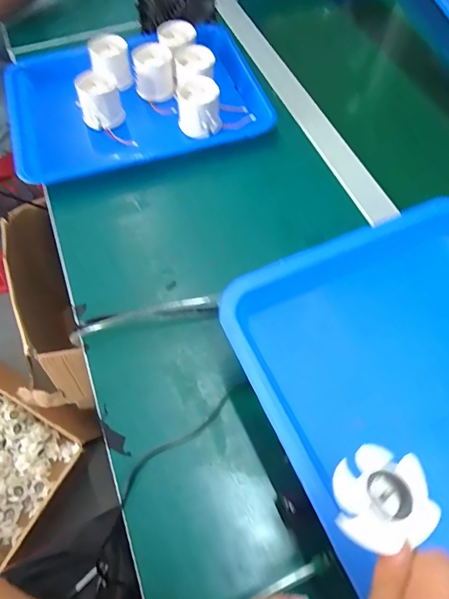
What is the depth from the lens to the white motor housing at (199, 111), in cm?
55.6
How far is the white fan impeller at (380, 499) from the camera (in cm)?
20.4
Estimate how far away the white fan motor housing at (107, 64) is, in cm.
60.4
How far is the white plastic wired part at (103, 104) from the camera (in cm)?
56.6
